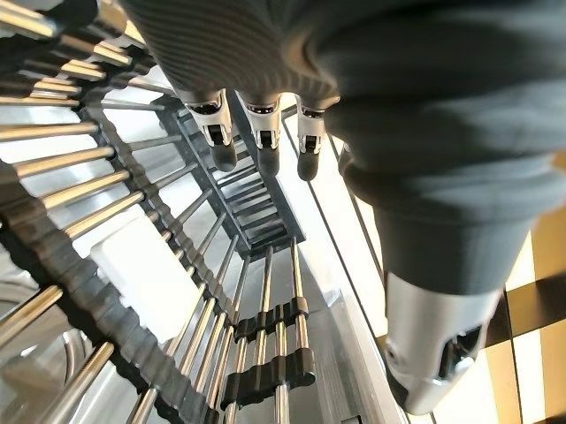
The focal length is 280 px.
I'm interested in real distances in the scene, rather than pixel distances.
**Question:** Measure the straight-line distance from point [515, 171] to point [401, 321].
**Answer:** 4.4 centimetres

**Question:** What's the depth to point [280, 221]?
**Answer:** 36.9 centimetres

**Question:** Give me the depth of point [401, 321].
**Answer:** 7.4 centimetres

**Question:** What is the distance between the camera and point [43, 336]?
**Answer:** 14.9 centimetres

